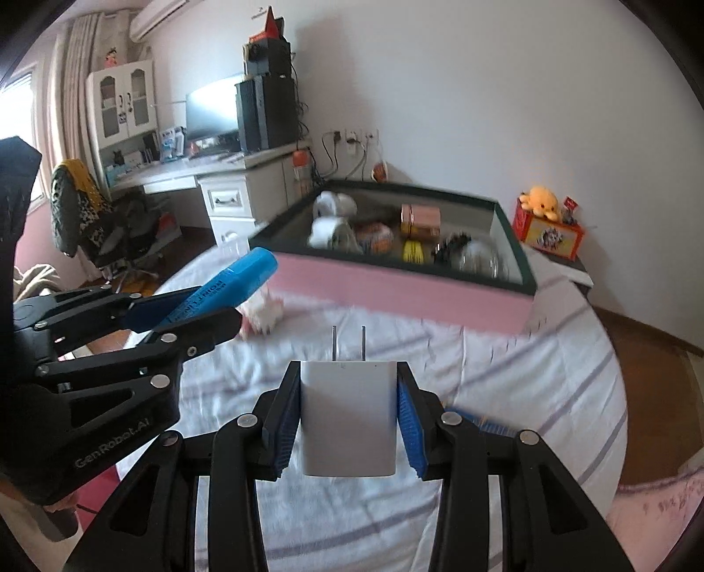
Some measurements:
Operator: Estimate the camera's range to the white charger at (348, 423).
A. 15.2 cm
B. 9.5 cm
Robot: B.
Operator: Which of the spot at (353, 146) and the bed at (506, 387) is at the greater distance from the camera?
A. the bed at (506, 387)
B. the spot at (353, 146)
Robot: B.
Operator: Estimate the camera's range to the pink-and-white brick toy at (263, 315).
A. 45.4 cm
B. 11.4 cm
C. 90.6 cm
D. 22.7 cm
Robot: D.
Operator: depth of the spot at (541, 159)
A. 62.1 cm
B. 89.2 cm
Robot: B.
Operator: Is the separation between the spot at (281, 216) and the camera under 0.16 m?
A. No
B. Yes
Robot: A.
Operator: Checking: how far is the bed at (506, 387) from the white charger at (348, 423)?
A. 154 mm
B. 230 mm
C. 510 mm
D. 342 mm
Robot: A.
